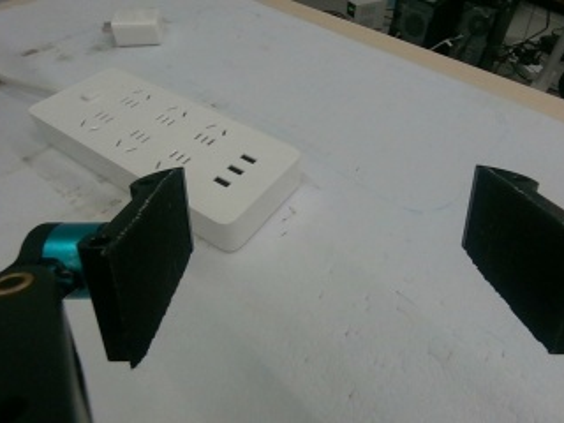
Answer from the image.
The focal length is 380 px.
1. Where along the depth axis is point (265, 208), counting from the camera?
26.2 cm
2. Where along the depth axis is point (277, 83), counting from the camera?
39.5 cm
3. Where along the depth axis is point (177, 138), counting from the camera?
28.9 cm
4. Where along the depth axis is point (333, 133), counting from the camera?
34.1 cm
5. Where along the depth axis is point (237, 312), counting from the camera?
22.8 cm
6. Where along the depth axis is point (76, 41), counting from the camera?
46.0 cm
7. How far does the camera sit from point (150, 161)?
27.3 cm
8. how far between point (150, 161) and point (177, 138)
2.9 cm
